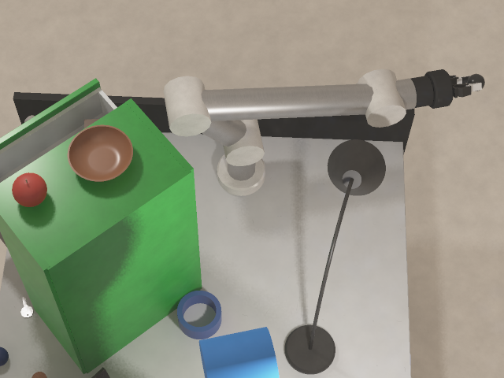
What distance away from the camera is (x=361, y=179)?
86.31 inches

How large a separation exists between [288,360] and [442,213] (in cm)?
109.4

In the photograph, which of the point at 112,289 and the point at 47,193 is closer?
the point at 47,193

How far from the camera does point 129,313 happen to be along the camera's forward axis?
7.450ft

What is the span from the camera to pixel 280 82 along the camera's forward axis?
11.529 feet

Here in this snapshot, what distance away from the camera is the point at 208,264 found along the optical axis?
2.49m

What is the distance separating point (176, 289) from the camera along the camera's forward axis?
2.35m

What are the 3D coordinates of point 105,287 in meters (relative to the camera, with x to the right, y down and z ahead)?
(-0.287, 0.193, 2.087)

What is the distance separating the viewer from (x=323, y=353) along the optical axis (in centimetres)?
237.4

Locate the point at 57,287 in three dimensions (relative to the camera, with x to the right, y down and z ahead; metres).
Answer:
(-0.353, 0.178, 1.944)

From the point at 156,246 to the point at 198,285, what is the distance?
0.34m

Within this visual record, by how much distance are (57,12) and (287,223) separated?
1487 millimetres

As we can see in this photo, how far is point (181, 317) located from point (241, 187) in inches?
14.31

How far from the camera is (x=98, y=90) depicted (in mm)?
2087

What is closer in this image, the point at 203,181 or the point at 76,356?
the point at 76,356

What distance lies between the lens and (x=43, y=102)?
2561 mm

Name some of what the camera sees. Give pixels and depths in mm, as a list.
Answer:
- bowl (100, 153): 1977 mm
- key (26, 309): 2430 mm

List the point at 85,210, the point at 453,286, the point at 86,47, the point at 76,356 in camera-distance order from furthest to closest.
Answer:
the point at 86,47, the point at 453,286, the point at 76,356, the point at 85,210
